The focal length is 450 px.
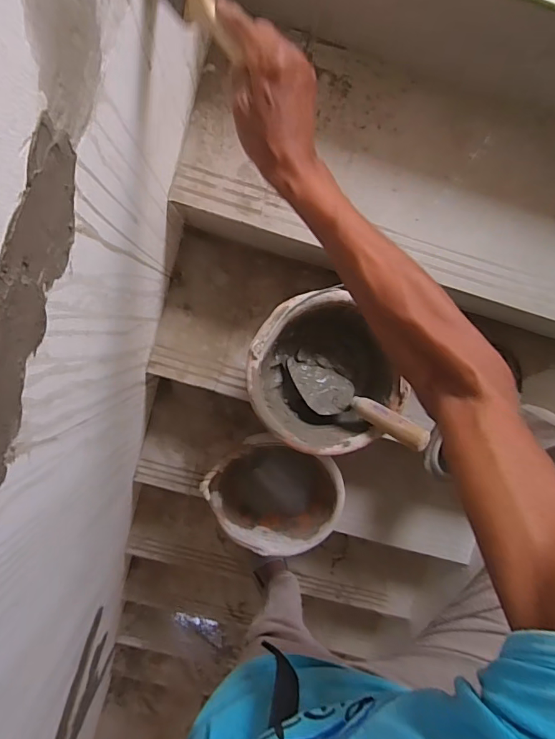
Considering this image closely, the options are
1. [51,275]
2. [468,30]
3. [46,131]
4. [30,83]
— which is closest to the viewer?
[30,83]

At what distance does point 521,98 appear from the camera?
1.981 feet

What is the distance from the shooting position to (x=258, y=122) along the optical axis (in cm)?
36.1

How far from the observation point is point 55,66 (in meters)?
0.292

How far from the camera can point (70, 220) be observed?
37.1 centimetres

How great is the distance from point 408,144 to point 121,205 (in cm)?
42.9

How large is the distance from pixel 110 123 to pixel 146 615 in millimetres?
1624

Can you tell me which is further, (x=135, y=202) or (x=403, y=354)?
(x=135, y=202)

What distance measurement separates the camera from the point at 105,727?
187.2 cm

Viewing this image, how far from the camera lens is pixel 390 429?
0.664 metres

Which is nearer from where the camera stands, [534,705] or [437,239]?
[534,705]

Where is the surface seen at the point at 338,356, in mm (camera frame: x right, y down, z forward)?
(107, -24, 790)

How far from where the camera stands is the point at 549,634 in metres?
0.192

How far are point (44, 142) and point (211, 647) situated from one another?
5.596ft

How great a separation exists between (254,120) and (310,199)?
7.6cm

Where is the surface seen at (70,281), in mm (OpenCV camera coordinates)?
(-186, -79, 400)

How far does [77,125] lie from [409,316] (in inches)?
11.55

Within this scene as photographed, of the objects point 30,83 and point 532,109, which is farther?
point 532,109

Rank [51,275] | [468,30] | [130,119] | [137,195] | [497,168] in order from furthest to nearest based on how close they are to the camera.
[497,168] → [468,30] → [137,195] → [130,119] → [51,275]

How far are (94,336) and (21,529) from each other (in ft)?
0.695

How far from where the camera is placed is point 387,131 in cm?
64.9

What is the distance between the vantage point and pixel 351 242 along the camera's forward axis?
14.44 inches

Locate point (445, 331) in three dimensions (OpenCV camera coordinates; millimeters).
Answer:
(129, -29, 343)
